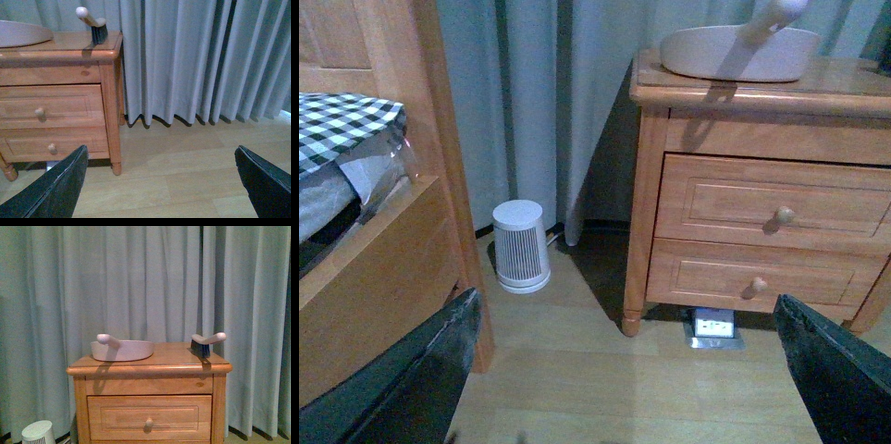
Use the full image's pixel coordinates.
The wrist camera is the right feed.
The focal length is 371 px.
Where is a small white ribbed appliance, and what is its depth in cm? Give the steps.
Location: (521, 245)
Endpoints: (518, 199), (524, 293)
Apparent size = √((524 - 518)² + (293 - 199)²) = 94 px
Physical size ≈ 22.1 cm
Distance from the camera = focal length × physical size / apparent size = 371 × 22.1 / 94 = 87.2 cm
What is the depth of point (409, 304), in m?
0.39
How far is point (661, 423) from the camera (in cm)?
61.3
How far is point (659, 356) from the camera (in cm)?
72.2
